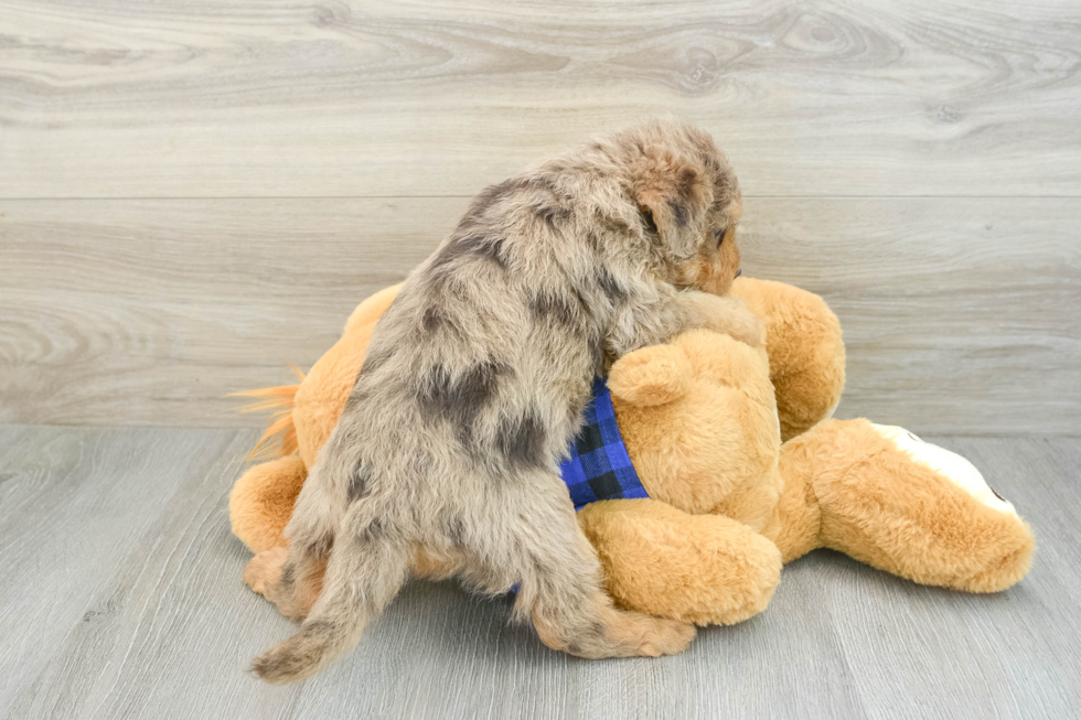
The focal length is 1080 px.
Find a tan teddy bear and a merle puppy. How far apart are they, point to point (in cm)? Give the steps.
Tan teddy bear: at (709, 471), depth ≈ 60.6 cm
Merle puppy: at (511, 394), depth ≈ 57.2 cm
Difference in the image plane ≈ 11.9 cm
Depth difference = 60.6 - 57.2 = 3.4 cm
Straight-line distance = sqrt(difference in the image plane^2 + depth difference^2) = sqrt(11.9^2 + 3.4^2) = 12.4 cm
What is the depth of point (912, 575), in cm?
65.2
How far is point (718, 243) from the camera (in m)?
0.652
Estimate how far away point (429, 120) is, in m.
0.776
